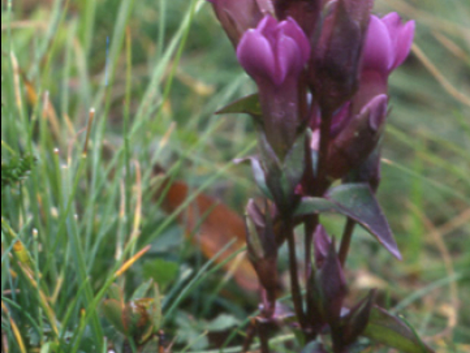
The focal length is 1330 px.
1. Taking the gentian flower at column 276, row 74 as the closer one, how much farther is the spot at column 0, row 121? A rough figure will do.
7 cm
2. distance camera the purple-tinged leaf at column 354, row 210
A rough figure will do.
24 cm
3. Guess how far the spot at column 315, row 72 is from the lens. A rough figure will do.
24 cm
